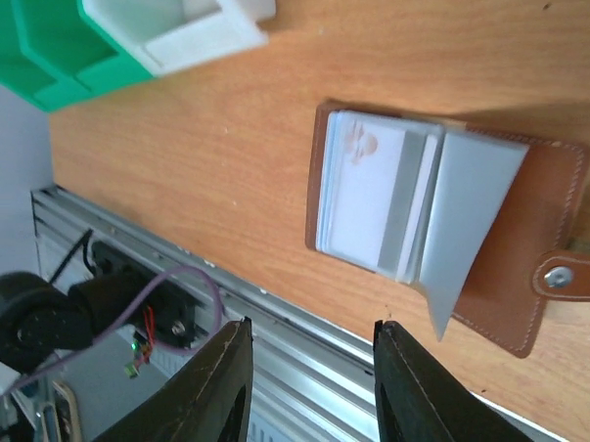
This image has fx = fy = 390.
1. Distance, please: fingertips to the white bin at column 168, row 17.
about 303 mm
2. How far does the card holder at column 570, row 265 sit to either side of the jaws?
97 mm right
